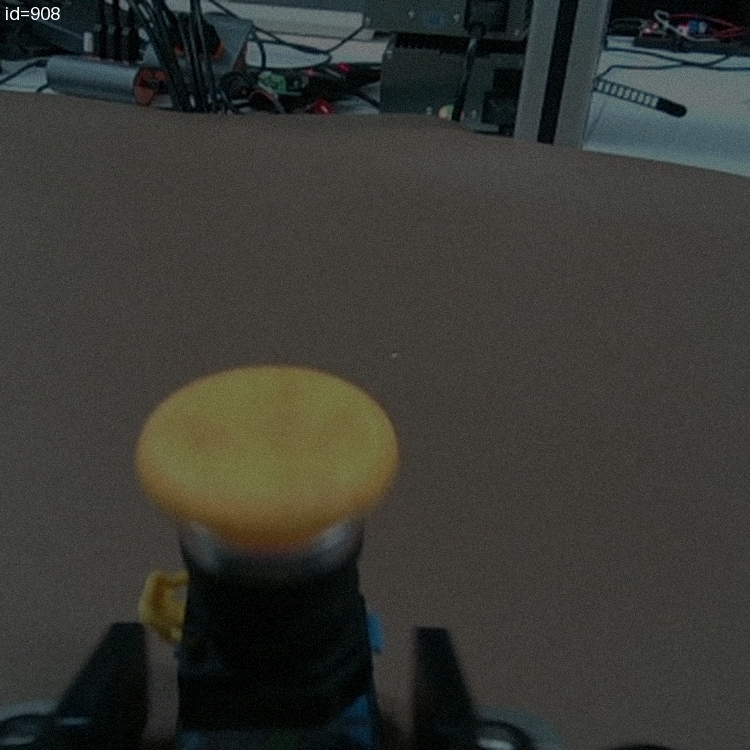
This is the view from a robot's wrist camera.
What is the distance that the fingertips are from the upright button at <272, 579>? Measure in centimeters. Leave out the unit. 6.7
